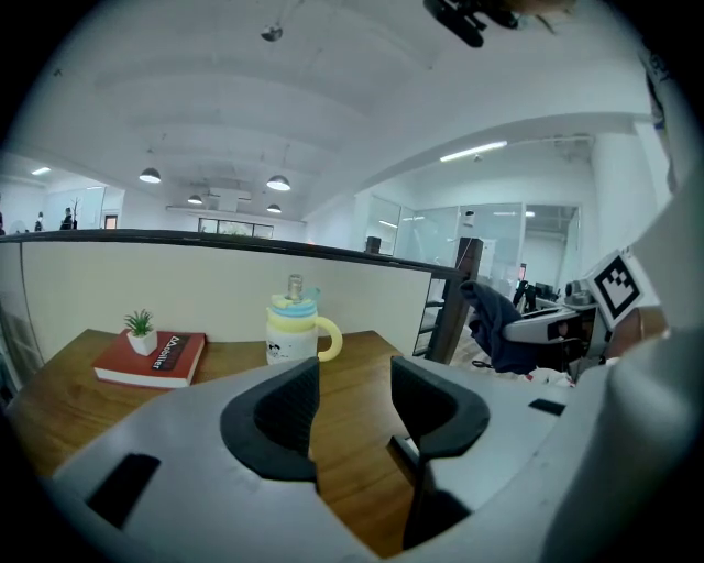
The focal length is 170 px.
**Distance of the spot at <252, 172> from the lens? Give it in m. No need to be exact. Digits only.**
3.8

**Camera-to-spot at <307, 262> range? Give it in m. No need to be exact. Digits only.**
0.4

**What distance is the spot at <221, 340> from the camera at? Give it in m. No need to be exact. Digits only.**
0.4

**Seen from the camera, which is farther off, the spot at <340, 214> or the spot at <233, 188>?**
spot at <233, 188>

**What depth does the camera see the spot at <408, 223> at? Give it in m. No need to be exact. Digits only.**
3.8

